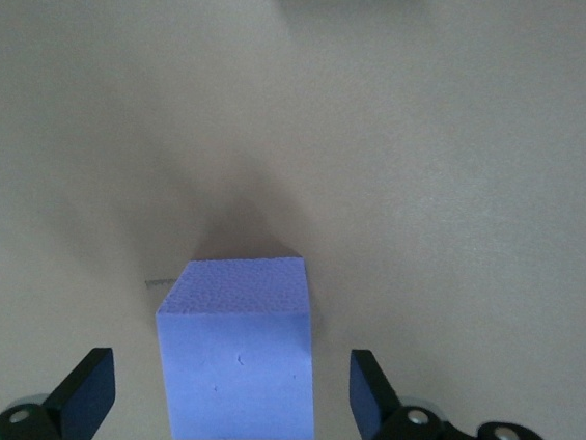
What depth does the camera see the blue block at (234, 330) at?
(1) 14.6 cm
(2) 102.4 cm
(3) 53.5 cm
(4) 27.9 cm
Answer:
(1)
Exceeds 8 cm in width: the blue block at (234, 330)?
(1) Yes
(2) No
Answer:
(2)
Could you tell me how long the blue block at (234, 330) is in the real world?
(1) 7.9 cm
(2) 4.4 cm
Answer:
(1)
